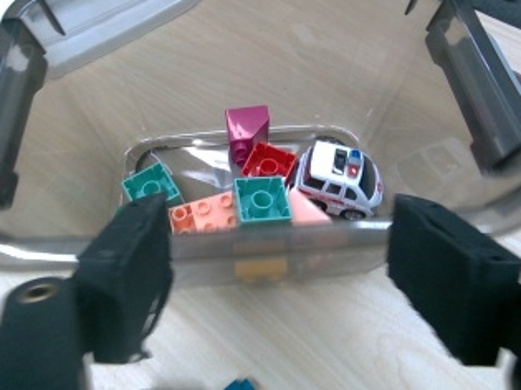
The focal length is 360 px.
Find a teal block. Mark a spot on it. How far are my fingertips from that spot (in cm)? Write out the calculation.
Where the fingertips would meet: pixel (275, 214), depth ≈ 11.2 cm
Teal block: pixel (262, 202), depth ≈ 24.1 cm
Forward = object depth - fingertip depth = 24.1 - 11.2 = 12.9 cm
Right of the fingertips ≈ 0.1 cm
Down from the fingertips ≈ 0.0 cm
Distance = √(forward² + right² + down²) = √(12.9² + 0.1² + 0.0²) = 12.9 cm
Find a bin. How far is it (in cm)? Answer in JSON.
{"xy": [376, 73], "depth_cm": 25.1}
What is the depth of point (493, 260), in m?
0.07
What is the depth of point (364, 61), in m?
0.25
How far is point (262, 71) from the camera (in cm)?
30.1
